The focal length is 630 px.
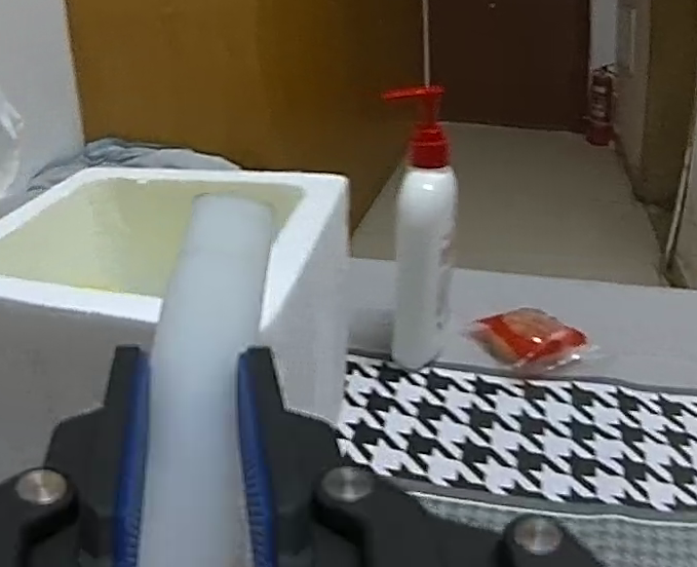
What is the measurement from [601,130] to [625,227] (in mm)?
1171

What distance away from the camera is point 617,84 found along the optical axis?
3.34m

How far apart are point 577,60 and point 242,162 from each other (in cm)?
276.4

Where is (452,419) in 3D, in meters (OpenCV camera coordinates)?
(0.073, 0.092, 0.419)

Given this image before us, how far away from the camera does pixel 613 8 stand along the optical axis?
330.3 cm

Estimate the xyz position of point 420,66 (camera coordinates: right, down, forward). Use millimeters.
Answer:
(475, -1287, 3658)

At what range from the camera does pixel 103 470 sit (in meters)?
0.08

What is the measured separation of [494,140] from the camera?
3603 millimetres

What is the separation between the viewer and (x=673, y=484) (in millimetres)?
350

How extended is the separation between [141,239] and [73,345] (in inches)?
6.41

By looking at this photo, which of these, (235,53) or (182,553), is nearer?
(182,553)

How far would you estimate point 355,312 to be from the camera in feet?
1.77

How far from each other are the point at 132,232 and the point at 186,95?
1.27 meters

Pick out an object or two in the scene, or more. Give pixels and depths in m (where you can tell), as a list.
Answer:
- table (606, 543)
- white foam tube (206, 357): 0.123 m
- foam box (150, 296)
- white pump bottle (427, 255): 0.425 m
- red packet (530, 337): 0.461 m

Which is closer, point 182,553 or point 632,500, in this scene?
point 182,553

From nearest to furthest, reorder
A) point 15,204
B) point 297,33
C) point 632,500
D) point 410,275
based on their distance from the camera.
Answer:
1. point 632,500
2. point 410,275
3. point 15,204
4. point 297,33

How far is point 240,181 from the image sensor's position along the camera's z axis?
1.193 feet

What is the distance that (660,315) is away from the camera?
51.6 centimetres
